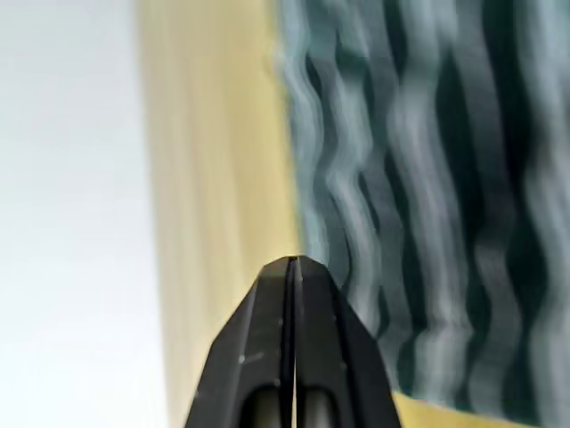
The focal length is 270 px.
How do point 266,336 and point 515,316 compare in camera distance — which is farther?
point 515,316

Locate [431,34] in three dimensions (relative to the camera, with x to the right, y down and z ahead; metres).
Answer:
(0.052, -0.073, 0.099)

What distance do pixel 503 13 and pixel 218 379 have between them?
131 mm

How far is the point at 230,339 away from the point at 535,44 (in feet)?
0.39

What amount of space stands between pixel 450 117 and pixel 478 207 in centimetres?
3.5

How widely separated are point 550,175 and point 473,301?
5.2cm

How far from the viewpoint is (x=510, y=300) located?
0.321 ft

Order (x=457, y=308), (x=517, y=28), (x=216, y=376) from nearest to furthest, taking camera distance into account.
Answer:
(x=216, y=376)
(x=517, y=28)
(x=457, y=308)

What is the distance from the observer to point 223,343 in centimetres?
6.2

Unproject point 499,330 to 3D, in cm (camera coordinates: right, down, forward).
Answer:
(7.9, 3.6, 10.1)

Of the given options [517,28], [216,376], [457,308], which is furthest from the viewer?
[457,308]

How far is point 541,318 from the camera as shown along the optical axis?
0.295ft

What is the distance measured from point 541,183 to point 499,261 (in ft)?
0.10

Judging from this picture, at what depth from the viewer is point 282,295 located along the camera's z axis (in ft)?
0.23

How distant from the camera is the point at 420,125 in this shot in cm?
10.9

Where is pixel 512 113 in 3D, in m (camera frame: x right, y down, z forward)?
(0.073, -0.039, 0.088)

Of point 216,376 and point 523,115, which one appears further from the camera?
point 523,115

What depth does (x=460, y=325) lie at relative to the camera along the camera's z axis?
111mm

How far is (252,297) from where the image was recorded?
0.07m

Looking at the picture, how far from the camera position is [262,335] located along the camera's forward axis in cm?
6.0

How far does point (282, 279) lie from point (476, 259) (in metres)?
0.08

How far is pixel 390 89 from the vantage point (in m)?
0.12
